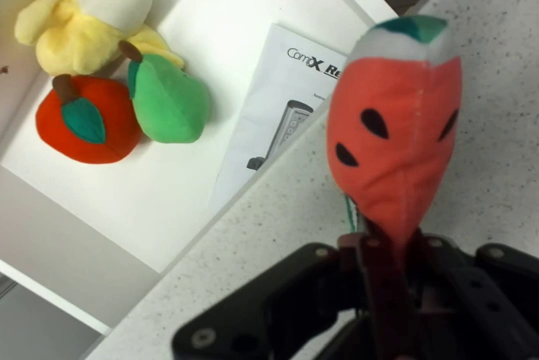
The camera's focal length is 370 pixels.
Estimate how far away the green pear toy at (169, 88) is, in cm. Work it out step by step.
Real size ~ 6.0 cm
Opposite edges: (131, 97), (200, 81)
Size in the image = sqrt((200 - 131)**2 + (97 - 81)**2) = 71 px
Depth = focal length * real size / size in the image = 370 * 6.0 / 71 = 31.3 cm
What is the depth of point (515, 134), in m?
0.195
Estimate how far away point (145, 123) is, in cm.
31.7
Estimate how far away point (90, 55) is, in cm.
28.8
